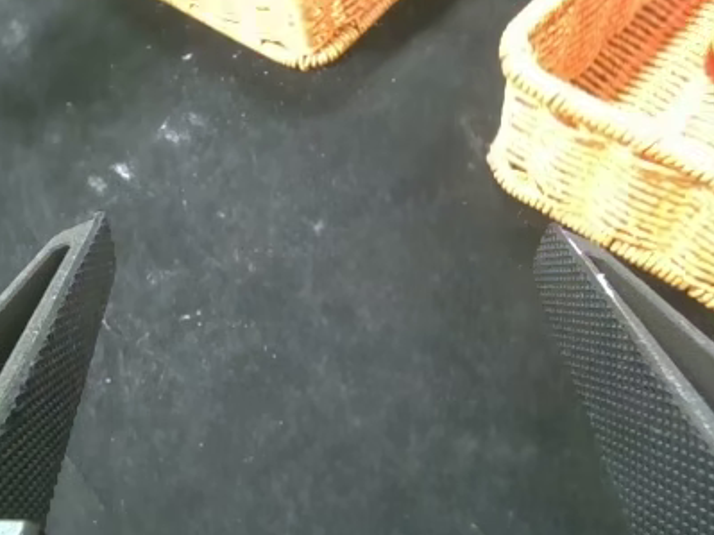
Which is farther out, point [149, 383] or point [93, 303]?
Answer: Point [149, 383]
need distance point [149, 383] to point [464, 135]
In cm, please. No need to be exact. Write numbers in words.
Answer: Nineteen centimetres
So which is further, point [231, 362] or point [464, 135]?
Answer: Point [464, 135]
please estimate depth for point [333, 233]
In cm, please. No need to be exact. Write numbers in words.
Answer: Twenty-seven centimetres
